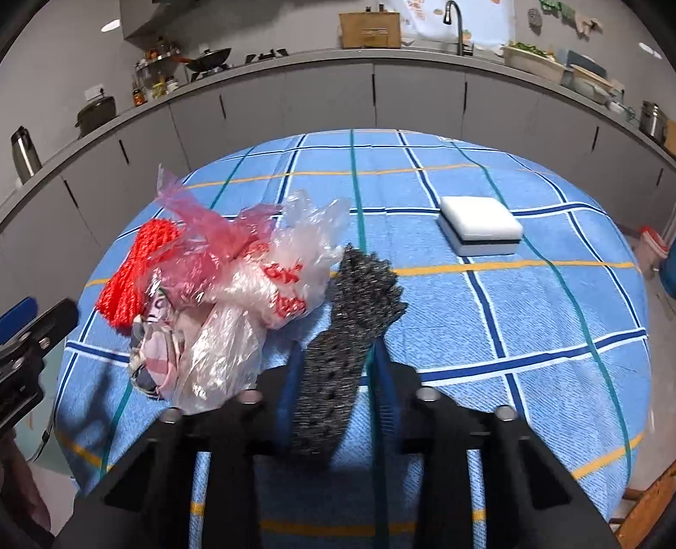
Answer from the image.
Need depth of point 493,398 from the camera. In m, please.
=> 0.114
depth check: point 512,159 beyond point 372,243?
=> yes
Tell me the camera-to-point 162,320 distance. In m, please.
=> 0.124
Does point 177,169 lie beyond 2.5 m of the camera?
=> no
